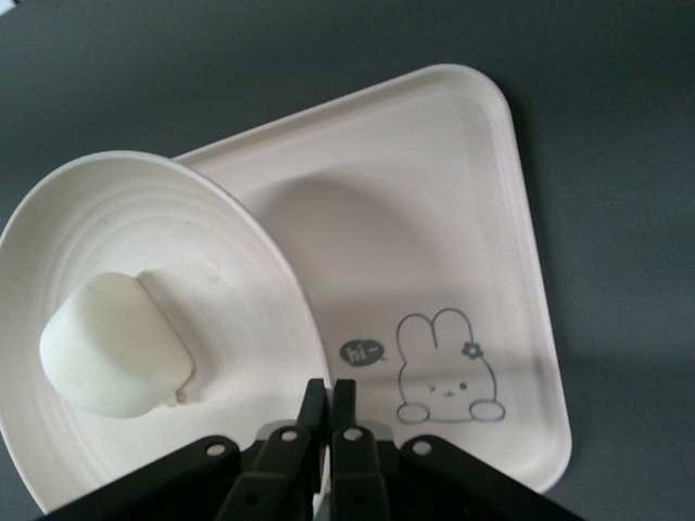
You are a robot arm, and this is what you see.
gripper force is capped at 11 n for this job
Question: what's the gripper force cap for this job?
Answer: 11 n

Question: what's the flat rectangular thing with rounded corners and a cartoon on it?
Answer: a pale tray

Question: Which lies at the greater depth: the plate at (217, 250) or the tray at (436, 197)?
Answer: The tray.

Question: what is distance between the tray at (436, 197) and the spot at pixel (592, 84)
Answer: 8.4 cm.

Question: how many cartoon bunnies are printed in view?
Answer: just one

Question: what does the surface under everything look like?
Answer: plain dark grey

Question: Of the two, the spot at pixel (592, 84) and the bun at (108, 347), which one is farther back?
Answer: The spot at pixel (592, 84).

